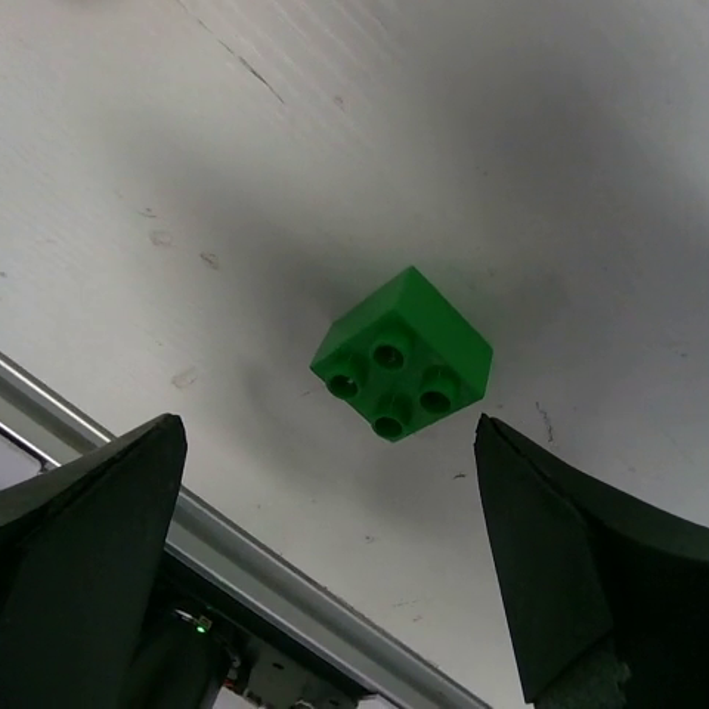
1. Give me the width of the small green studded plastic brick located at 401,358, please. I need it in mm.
About 35 mm across.
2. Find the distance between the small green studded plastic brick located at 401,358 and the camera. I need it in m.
Approximately 0.135 m.
